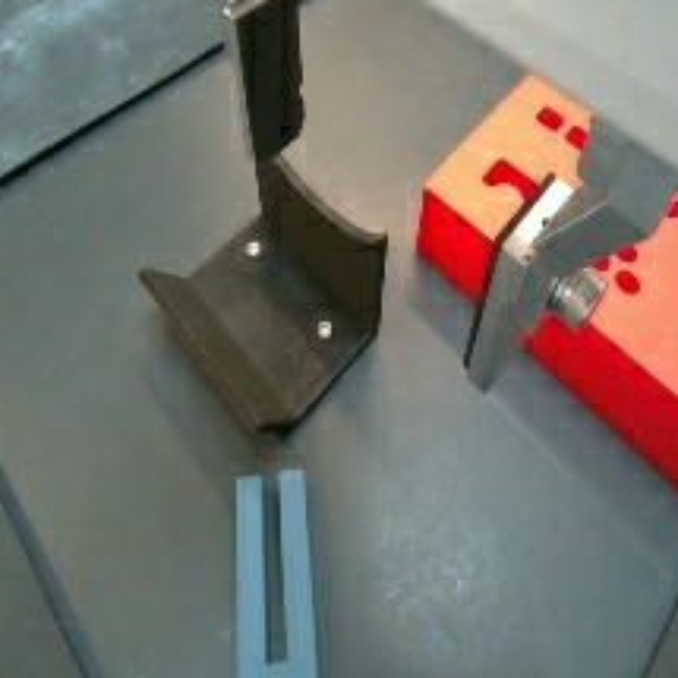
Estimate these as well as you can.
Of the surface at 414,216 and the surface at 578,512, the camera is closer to the surface at 578,512.
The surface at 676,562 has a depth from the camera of 27.7 centimeters.
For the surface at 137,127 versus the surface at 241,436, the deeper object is the surface at 137,127.
